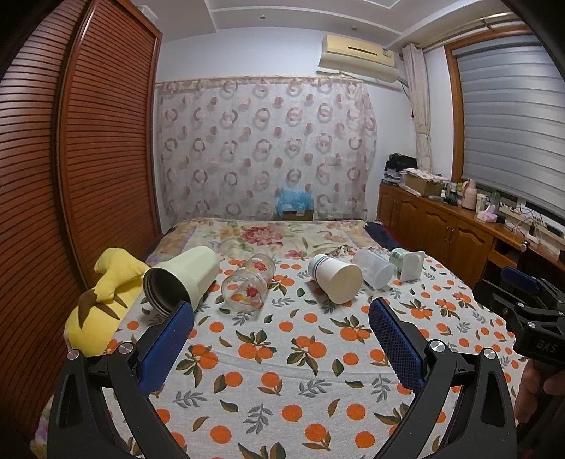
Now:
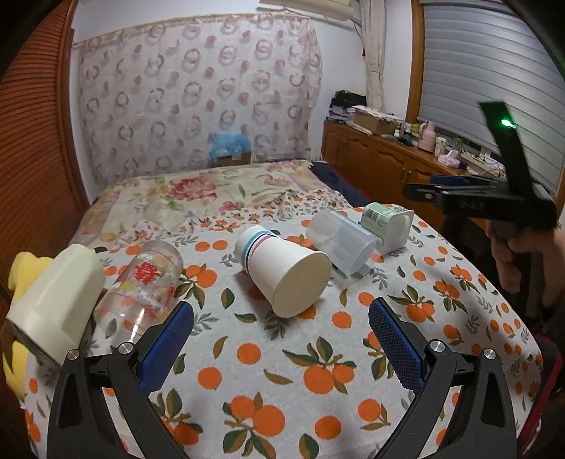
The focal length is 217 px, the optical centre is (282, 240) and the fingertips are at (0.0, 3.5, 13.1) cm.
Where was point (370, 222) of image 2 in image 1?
[394, 260]
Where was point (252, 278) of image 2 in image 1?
[317, 280]
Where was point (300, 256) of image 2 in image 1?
[345, 266]
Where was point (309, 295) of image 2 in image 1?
[349, 293]
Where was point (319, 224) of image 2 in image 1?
[361, 260]
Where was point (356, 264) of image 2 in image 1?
[379, 280]
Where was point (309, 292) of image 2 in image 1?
[349, 291]
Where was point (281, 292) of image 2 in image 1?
[333, 285]
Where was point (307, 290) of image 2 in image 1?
[348, 290]
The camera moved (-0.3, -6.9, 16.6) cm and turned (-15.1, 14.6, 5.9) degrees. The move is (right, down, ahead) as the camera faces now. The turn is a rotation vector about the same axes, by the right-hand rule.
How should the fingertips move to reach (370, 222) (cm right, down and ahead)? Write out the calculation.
Same point in image 1: (394, 260)
Lens distortion: too large to triangulate
Estimated depth ≈ 29.9 cm
Right of the camera ≈ 12.9 cm
Down from the camera ≈ -2.5 cm
From the fingertips = (right, down, depth) − fingertips = (12.9, -2.5, 29.9) − (0.0, 3.5, 13.1) = (12.9, -6.0, 16.8) cm
Would closing now pinch that exact spot? no
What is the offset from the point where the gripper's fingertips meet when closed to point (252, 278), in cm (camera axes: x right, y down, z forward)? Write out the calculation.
Same point in image 1: (317, 280)
Lens distortion: small
With the camera's turn undone = (317, 280) rotated by (15.1, -14.6, -5.9) degrees = (262, 221)
Parallax in y = 221 − 278 = -57 px
Pixels from centre = 221 − 240 = -19 px
Depth = (focal length × move down − pixels from centre × move ahead) / parallax = (217 × (-6.9) − (-19) × 16.6) / (-57) = (-1497.3 − (-315.4)) / (-57) = -1181.9 / (-57) = 20.7 cm
Right of the camera = (x − centre x) × depth / focal length = (252 − 282) × 20.7 / 217 = -2.9 cm
Down from the camera = (y − centre y) × depth / focal length = (278 − 240) × 20.7 / 217 = 3.6 cm
From the fingertips = (right, down, depth) − fingertips = (-2.9, 3.6, 20.7) − (0.0, 3.5, 13.1) = (-2.9, 0.1, 7.6) cm
Would closing now pinch that exact spot? no
